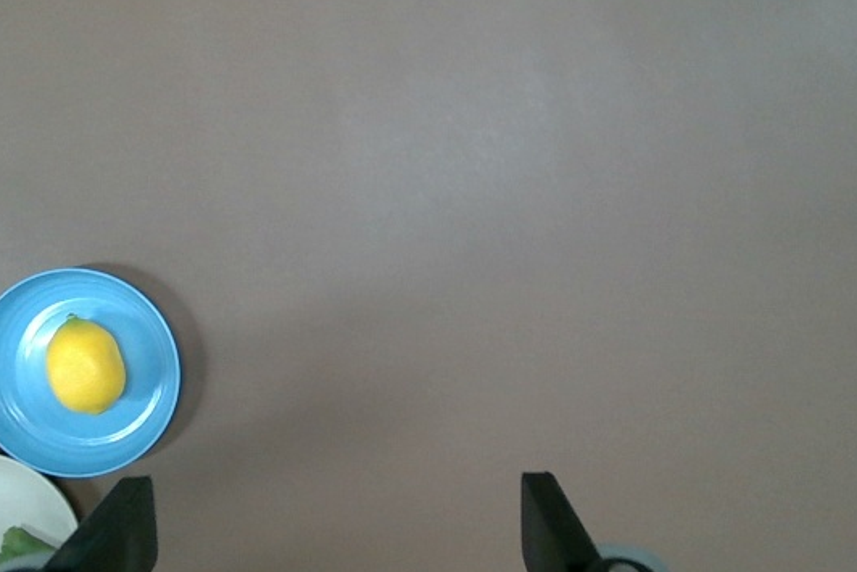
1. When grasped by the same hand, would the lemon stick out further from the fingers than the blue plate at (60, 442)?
no
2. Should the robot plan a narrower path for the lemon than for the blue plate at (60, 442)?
yes
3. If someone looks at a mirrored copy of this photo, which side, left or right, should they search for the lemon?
right
